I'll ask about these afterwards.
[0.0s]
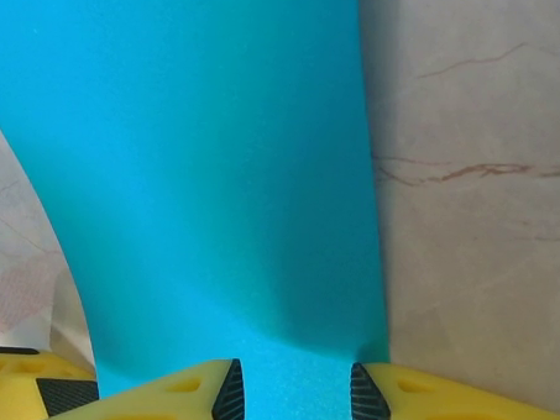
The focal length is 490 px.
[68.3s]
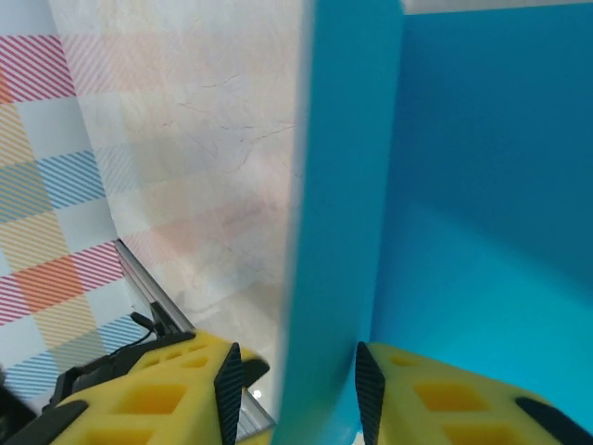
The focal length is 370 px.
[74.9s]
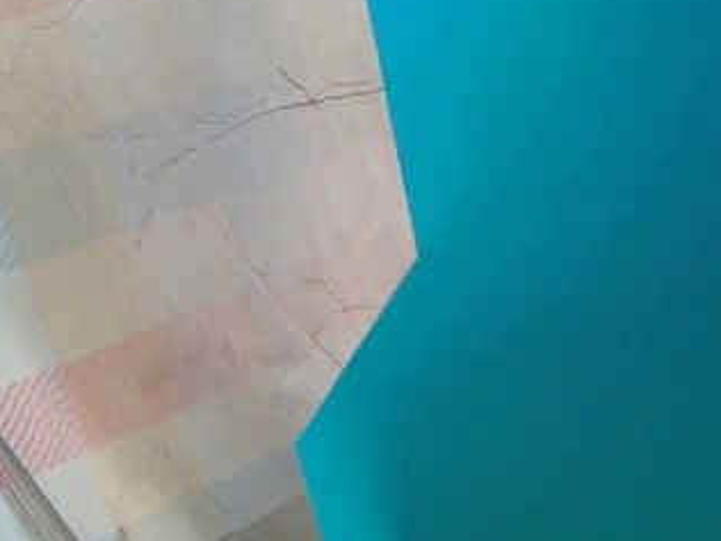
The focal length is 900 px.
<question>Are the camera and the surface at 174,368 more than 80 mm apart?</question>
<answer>yes</answer>
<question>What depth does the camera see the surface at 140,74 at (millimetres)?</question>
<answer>159 mm</answer>
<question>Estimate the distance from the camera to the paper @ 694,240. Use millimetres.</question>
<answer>63 mm</answer>
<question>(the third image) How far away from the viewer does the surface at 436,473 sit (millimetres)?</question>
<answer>87 mm</answer>
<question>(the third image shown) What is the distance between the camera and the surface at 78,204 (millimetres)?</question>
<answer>221 mm</answer>
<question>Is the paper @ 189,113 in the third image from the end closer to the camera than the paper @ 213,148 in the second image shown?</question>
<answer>yes</answer>
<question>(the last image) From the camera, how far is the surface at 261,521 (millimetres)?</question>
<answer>194 mm</answer>
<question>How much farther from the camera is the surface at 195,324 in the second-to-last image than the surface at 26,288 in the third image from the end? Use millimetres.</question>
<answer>227 mm</answer>
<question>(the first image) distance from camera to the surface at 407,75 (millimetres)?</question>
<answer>63 mm</answer>
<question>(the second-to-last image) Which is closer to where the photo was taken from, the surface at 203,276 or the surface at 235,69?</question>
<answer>the surface at 235,69</answer>
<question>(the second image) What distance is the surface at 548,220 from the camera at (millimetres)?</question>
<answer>91 mm</answer>
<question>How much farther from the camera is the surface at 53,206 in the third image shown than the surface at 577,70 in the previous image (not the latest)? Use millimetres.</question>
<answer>164 mm</answer>
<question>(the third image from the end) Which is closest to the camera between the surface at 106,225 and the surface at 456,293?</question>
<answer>the surface at 456,293</answer>
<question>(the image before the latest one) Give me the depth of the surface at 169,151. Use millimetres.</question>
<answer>294 mm</answer>
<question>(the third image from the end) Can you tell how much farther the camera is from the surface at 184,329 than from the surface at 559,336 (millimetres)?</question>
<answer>57 mm</answer>
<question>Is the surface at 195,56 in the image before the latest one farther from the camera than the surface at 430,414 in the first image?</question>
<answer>yes</answer>
